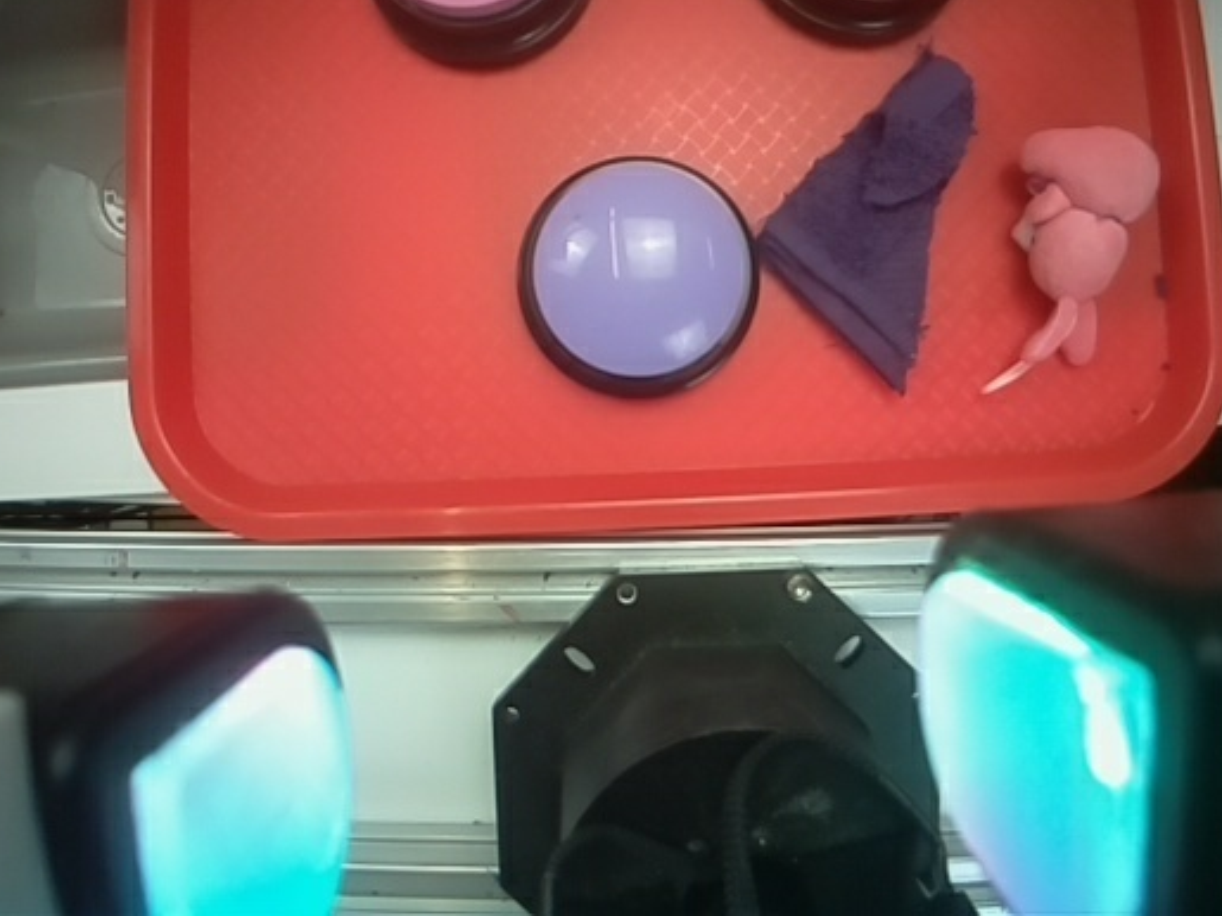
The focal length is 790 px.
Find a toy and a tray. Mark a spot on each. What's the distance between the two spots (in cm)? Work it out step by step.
Toy: at (1080, 231), depth ≈ 27.0 cm
Tray: at (281, 418), depth ≈ 29.2 cm
Offset across the image ≈ 29.9 cm
Depth offset = 29.2 - 27.0 = 2.2 cm
Total distance = √(offset across the image² + depth offset²) = √(29.9² + 2.2²) = 30.0 cm
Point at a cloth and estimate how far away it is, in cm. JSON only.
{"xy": [883, 217], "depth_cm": 28.9}
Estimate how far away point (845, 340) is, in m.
0.295
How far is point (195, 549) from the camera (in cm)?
29.2
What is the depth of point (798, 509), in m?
0.278
